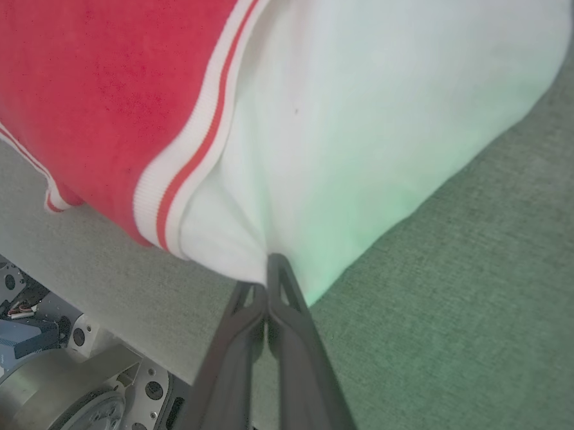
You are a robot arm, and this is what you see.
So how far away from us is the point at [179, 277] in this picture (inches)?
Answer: 6.5 inches
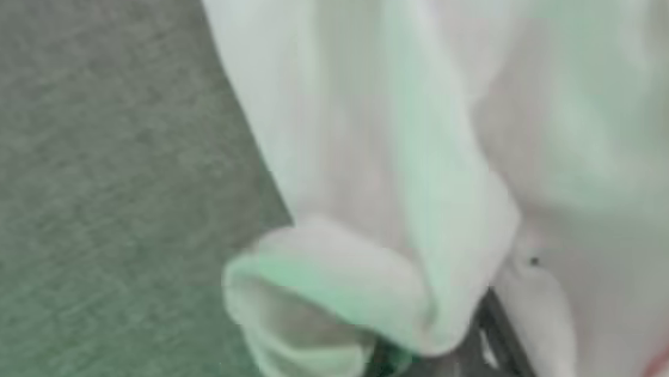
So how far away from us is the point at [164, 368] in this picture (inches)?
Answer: 3.7 inches
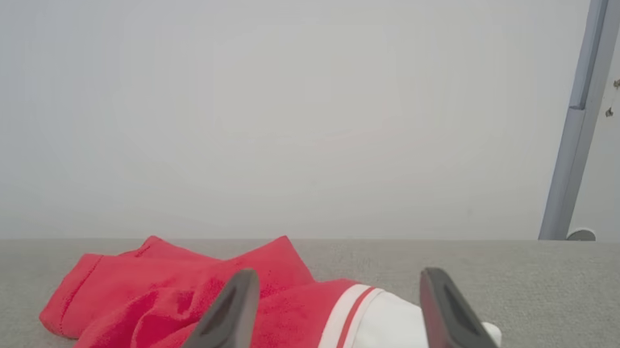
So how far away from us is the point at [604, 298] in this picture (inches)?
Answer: 11.6 inches
